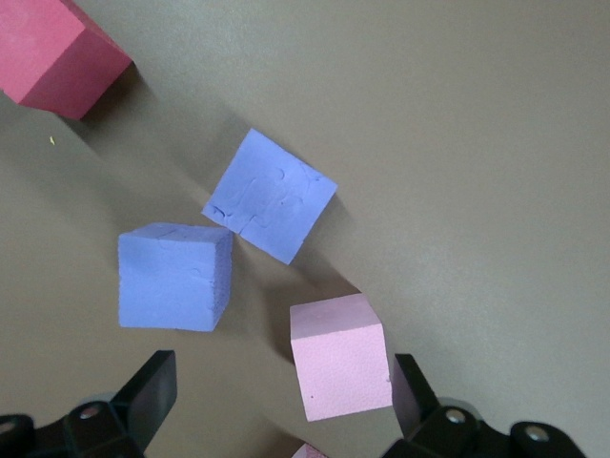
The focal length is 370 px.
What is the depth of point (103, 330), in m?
0.293
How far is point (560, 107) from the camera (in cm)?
27.8
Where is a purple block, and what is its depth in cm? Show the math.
Location: (270, 197)
Edges: (227, 171), (313, 225)
Size in pixels = sqrt((313 - 227)**2 + (225 - 171)**2) = 102 px
Physical size ~ 6.0 cm
Distance from the camera = focal length * physical size / size in pixels = 370 * 6.0 / 102 = 21.8 cm
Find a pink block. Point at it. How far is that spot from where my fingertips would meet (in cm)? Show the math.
Where the fingertips would meet: at (284, 372), depth ~ 16.4 cm
Pink block: at (337, 341), depth ~ 23.5 cm
Forward = object depth - fingertip depth = 23.5 - 16.4 = 7.1 cm
Right of the fingertips ~ 2.9 cm
Down from the fingertips ~ 0.7 cm
Distance = sqrt(forward**2 + right**2 + down**2) = sqrt(7.1**2 + 2.9**2 + 0.7**2) = 7.7 cm
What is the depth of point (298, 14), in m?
0.260
